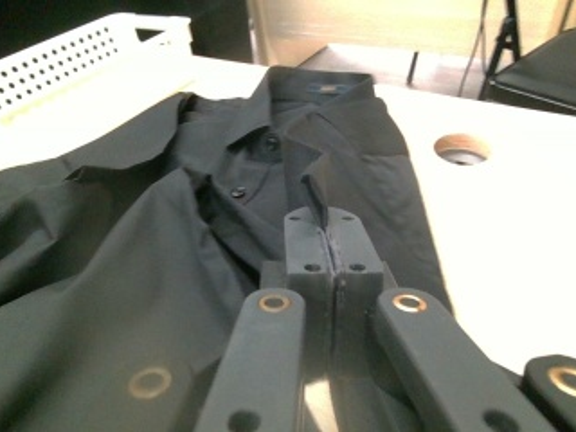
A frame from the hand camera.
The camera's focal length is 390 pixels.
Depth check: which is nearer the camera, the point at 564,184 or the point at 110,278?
The point at 110,278
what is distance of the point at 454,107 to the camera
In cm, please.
38.9 cm
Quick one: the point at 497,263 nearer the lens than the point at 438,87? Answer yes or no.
Yes
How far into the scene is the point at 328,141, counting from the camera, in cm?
34.1 cm
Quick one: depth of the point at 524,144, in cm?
33.1 cm
